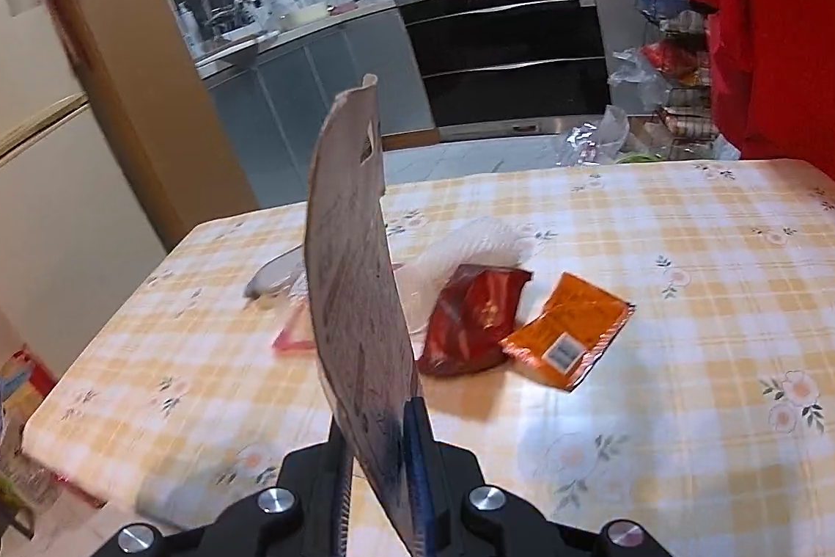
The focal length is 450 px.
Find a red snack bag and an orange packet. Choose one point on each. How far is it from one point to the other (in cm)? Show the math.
Red snack bag: at (476, 307), depth ~ 38.9 cm
Orange packet: at (561, 344), depth ~ 35.9 cm
Offset across the image ~ 7.6 cm
Depth offset = 38.9 - 35.9 = 3.0 cm
Total distance = sqrt(offset across the image**2 + depth offset**2) = sqrt(7.6**2 + 3.0**2) = 8.2 cm
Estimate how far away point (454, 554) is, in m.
0.069
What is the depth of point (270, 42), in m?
1.486
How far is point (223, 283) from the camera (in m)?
0.658
